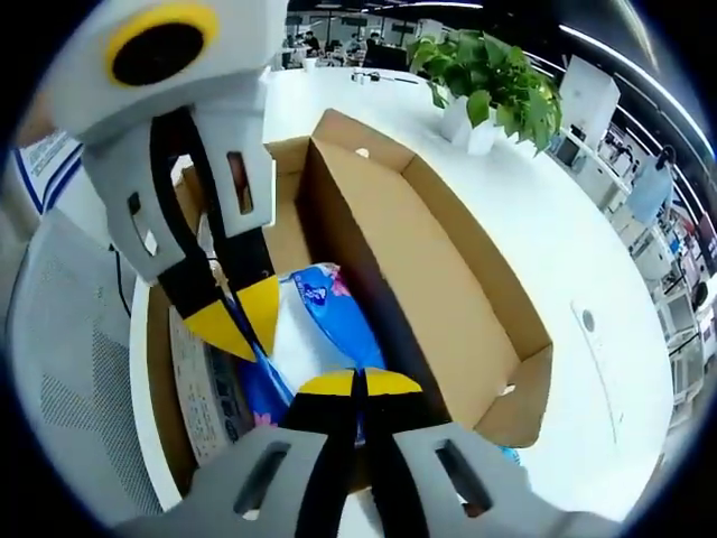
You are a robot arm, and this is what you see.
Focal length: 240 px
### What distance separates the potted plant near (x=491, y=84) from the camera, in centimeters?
about 29.1cm

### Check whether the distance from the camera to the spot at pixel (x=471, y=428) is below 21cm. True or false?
true

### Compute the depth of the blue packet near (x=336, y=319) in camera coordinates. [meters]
about 0.140m

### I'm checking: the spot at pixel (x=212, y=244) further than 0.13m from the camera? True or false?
true

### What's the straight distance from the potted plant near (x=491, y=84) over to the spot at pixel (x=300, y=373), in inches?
about 20.2in

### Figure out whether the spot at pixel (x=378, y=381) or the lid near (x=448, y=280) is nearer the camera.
the spot at pixel (x=378, y=381)

